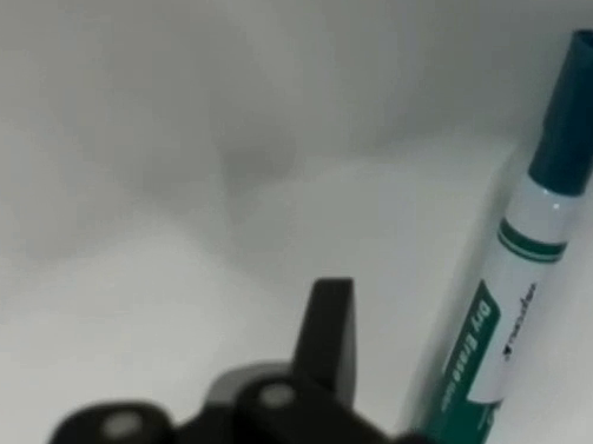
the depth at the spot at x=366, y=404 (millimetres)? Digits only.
251

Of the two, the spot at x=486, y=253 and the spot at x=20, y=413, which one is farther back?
spot at x=20, y=413

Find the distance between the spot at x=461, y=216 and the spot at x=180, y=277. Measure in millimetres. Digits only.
77

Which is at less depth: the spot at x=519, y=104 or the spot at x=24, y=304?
spot at x=519, y=104

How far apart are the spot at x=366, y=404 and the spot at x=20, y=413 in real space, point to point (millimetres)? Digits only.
103

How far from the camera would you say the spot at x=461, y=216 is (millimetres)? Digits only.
214

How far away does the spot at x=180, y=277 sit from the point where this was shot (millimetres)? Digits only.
237

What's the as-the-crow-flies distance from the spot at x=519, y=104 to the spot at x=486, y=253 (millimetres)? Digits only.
42

